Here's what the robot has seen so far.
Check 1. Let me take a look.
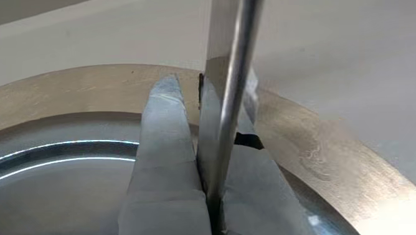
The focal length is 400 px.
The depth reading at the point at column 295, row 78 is 7 in.
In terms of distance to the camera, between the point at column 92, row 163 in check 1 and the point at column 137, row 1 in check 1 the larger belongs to the point at column 137, row 1 in check 1.
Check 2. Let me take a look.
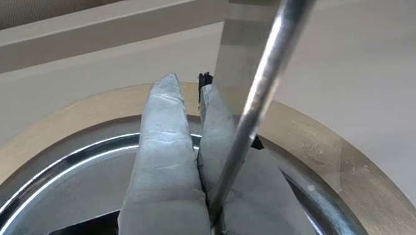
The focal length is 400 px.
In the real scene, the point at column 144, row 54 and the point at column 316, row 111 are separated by 5 in, point to point.
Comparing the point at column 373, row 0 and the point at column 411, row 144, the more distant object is the point at column 373, row 0.
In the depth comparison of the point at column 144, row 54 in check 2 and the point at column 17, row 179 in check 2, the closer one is the point at column 17, row 179 in check 2.
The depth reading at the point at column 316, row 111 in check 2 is 10 in.
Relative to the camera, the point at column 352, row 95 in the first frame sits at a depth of 7 in.
